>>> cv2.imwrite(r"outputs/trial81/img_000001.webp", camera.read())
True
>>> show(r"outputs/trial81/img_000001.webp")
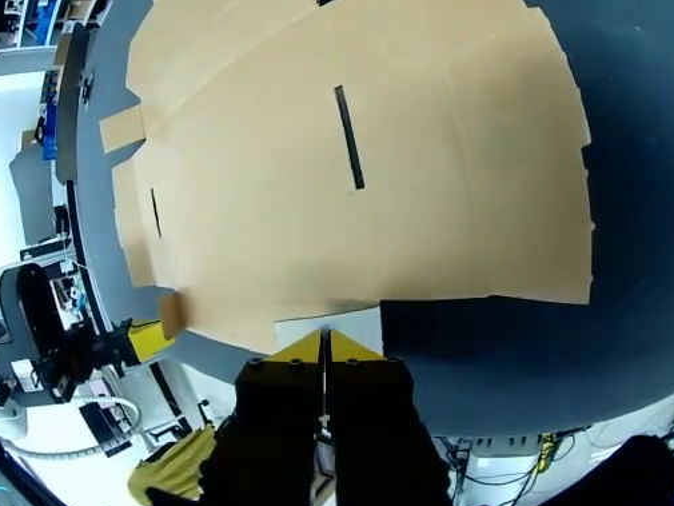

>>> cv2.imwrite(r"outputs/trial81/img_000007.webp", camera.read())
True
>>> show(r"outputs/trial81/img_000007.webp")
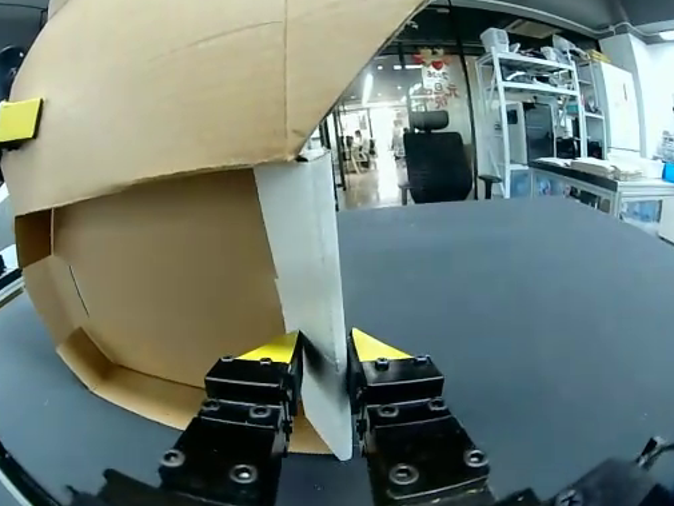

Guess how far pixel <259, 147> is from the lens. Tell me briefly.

About 0.061 m from the camera.

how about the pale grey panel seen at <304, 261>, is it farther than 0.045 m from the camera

Yes.

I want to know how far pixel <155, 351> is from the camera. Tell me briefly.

Close to 0.144 m.

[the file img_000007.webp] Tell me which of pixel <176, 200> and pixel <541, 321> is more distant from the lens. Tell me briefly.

Pixel <541, 321>.

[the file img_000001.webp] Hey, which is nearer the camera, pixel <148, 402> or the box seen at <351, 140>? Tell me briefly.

Looks like the box seen at <351, 140>.

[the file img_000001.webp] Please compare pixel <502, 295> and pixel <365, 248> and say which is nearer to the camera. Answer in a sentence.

Pixel <502, 295> is in front.

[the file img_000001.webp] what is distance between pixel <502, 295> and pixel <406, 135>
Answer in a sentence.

My estimate is 0.068 m.

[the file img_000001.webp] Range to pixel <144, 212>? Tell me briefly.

Depth: 0.221 m.

